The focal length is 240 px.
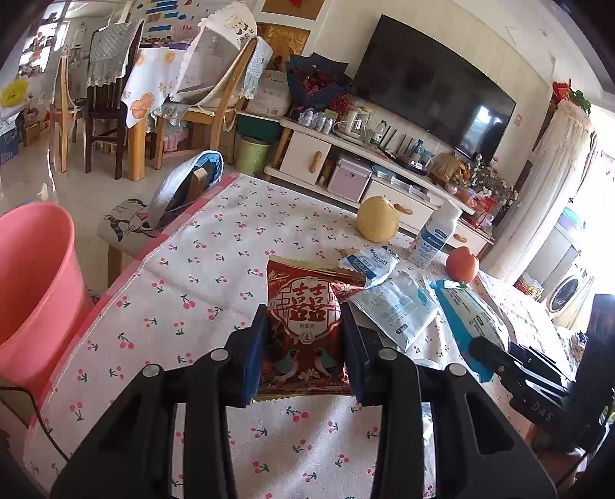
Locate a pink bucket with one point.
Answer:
[35,284]

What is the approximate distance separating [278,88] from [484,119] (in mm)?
1516

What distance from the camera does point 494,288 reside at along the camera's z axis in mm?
470

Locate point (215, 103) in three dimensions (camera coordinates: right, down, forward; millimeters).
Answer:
(-481, -803, 1036)

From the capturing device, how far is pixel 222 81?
0.933 m

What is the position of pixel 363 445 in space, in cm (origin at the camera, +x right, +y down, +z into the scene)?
(5.0, 16.6, 14.5)

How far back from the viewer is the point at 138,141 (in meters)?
0.940

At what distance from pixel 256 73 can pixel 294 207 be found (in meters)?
1.142

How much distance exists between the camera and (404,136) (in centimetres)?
143.7

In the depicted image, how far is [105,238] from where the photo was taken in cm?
43.5

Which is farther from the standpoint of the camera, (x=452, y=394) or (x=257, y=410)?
(x=257, y=410)

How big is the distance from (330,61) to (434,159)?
1.020 meters

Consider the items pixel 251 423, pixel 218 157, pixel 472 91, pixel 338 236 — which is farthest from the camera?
pixel 472 91

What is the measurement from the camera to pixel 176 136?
1.364 m

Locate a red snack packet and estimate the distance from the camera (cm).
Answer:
[304, 326], 10.5 cm

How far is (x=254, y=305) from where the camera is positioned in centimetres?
23.0

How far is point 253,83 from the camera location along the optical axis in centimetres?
109.0

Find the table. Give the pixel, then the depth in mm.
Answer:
(200, 292), 218 mm

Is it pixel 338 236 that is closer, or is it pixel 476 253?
pixel 338 236

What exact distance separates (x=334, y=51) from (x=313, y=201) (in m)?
1.435
